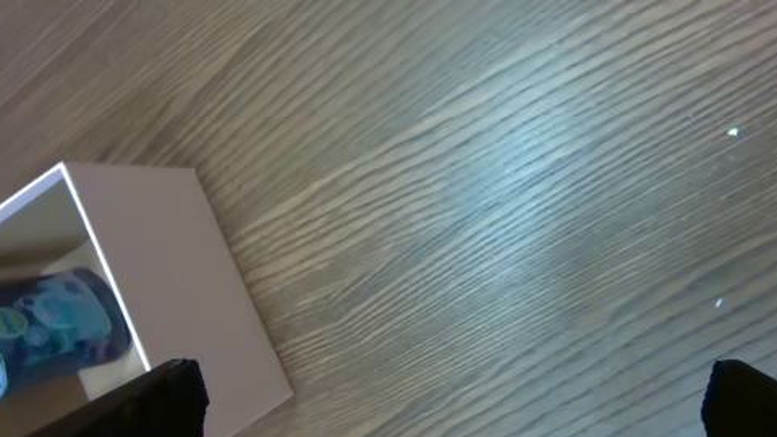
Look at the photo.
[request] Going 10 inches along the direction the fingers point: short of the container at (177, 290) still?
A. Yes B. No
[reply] B. No
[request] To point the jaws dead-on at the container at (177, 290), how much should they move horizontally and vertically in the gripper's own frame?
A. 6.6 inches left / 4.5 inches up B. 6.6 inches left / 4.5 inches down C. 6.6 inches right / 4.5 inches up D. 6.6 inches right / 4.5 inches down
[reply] B. 6.6 inches left / 4.5 inches down
